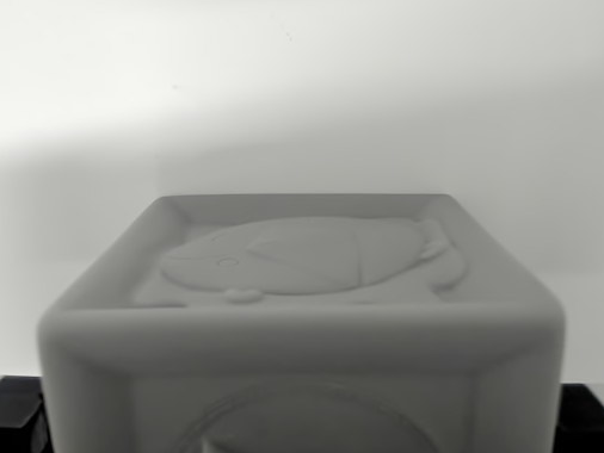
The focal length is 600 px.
Q: Work out how far point <123, 427> is from the camera's viewpoint.
A: approximately 71 mm
Q: Point <362, 397> and point <265, 163>: how much farther off is the second one?
A: approximately 41 mm
Q: What's the z-distance of point <104, 419> from the camera?
A: approximately 71 mm
